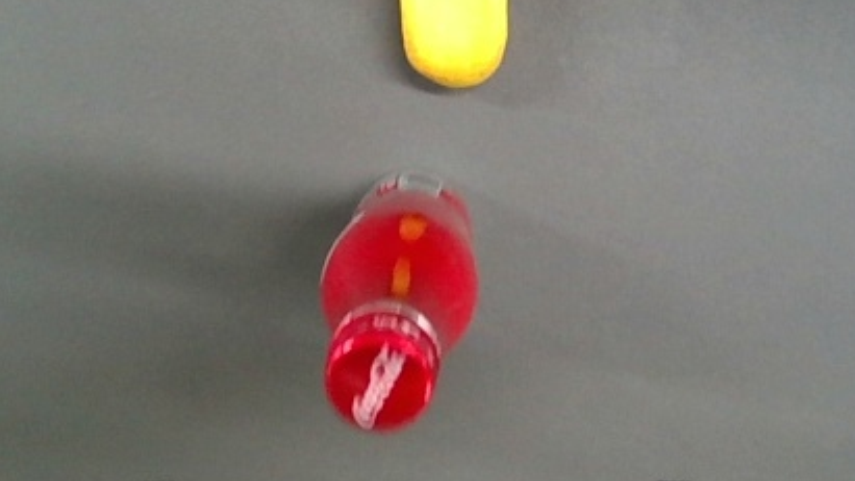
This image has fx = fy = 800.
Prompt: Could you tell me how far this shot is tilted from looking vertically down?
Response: approximately 12°

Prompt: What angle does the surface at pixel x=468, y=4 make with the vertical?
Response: approximately 82°

